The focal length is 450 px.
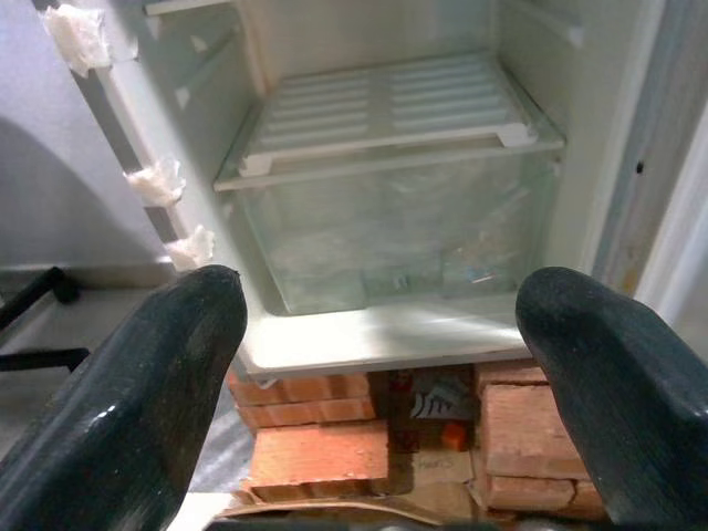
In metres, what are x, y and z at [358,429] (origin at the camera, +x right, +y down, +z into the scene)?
(0.006, 0.255, 0.699)

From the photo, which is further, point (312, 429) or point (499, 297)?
point (312, 429)

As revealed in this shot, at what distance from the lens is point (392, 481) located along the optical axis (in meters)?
0.691

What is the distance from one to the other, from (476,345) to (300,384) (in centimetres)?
25.6

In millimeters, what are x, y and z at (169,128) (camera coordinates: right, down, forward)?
(-171, -127, 415)

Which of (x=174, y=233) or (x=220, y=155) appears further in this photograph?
(x=220, y=155)

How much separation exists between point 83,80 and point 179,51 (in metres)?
0.132

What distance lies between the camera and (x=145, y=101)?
380mm

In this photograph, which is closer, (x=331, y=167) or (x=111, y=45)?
(x=111, y=45)

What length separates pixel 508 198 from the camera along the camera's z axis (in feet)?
1.680

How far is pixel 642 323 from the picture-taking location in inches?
2.74

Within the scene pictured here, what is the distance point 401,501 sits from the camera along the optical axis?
2.183 ft

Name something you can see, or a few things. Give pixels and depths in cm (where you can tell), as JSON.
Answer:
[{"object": "white slatted shelf", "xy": [387, 112], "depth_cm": 52.0}, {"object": "clear drawer", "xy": [398, 222]}]

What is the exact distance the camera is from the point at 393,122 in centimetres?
49.7

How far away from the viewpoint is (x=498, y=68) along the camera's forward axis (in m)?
0.567

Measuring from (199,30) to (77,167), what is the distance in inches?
22.81

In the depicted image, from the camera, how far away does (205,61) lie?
504 mm

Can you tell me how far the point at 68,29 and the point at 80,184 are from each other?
2.400 feet
